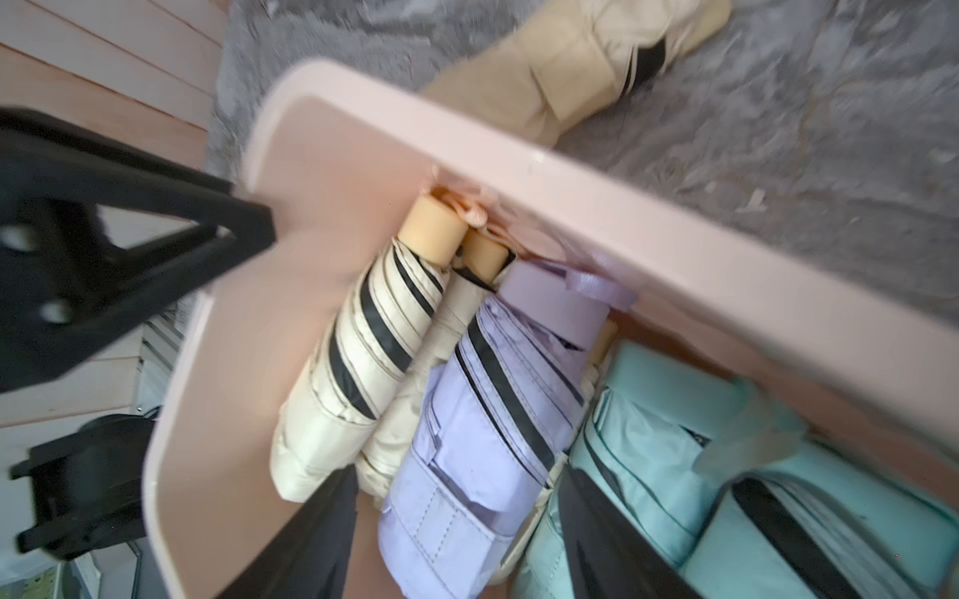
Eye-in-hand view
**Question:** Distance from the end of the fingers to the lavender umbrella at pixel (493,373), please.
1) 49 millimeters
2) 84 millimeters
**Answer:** 1) 49 millimeters

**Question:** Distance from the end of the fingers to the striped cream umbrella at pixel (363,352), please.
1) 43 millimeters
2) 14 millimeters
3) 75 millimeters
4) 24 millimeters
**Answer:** 3) 75 millimeters

